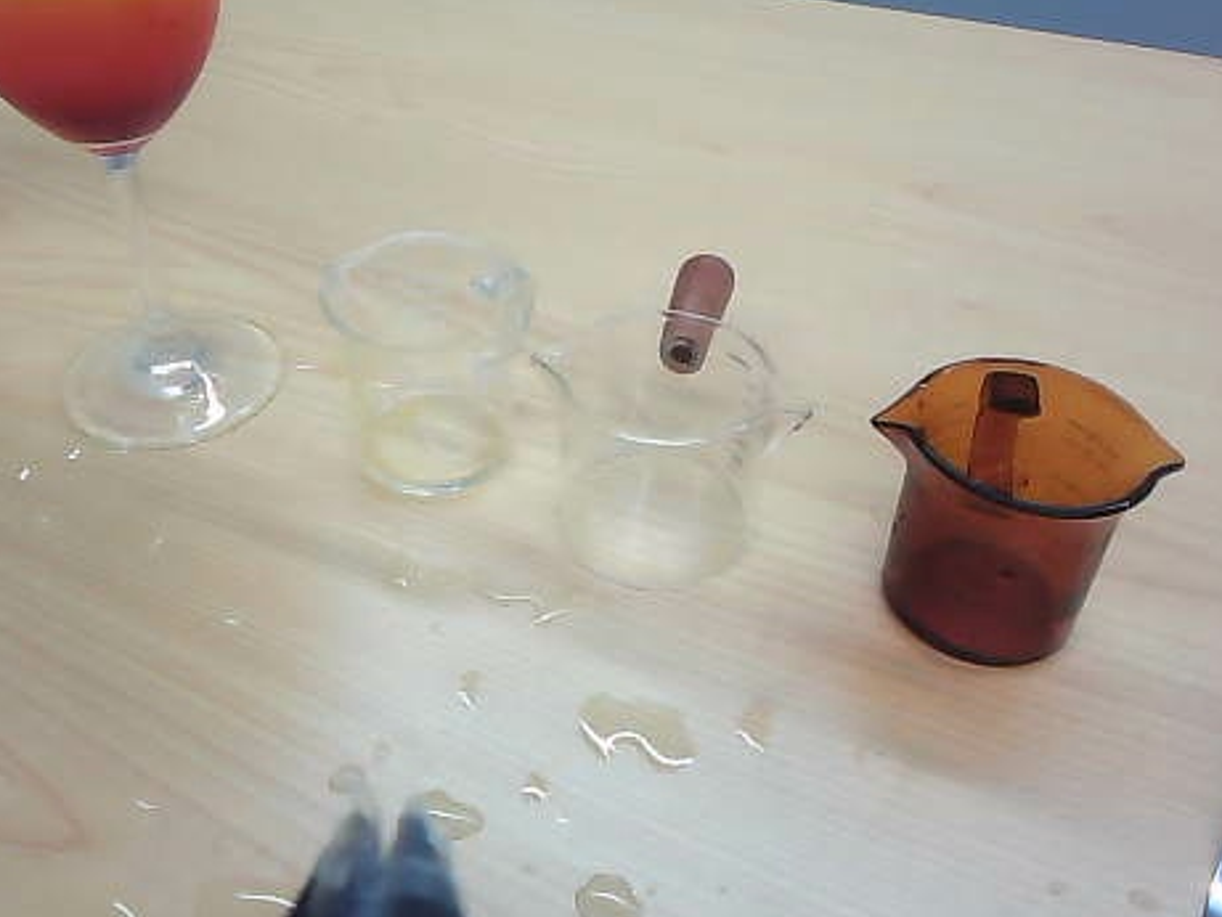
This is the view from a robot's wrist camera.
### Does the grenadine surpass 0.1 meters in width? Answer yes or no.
No.

